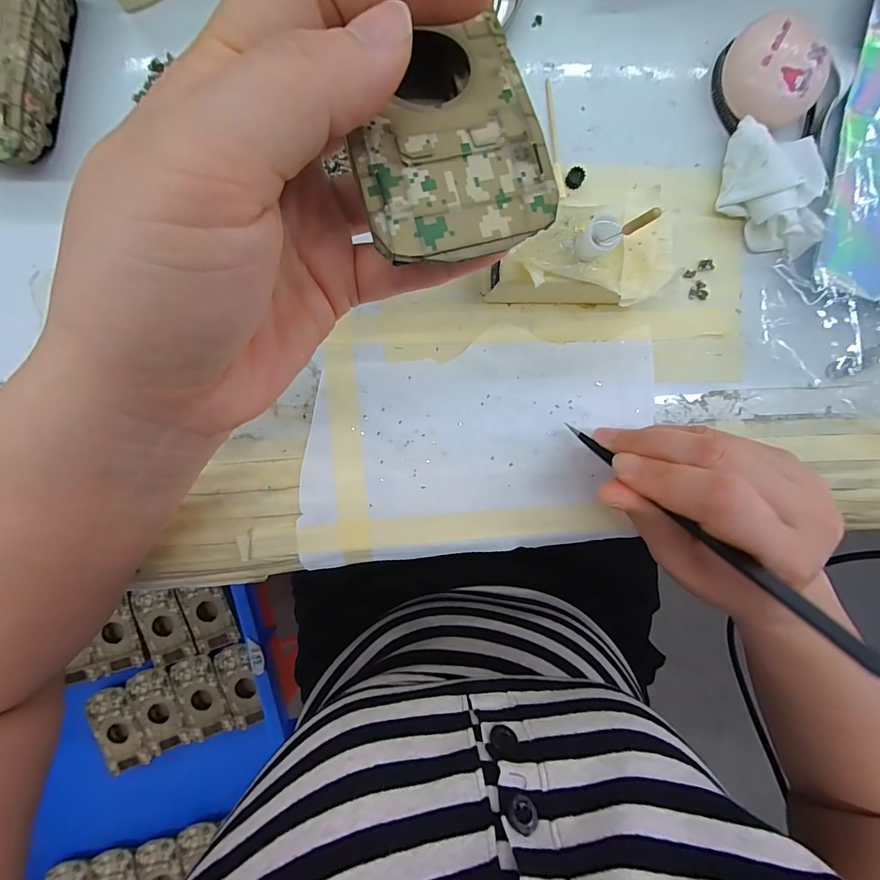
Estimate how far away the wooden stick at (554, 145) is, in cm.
20.5
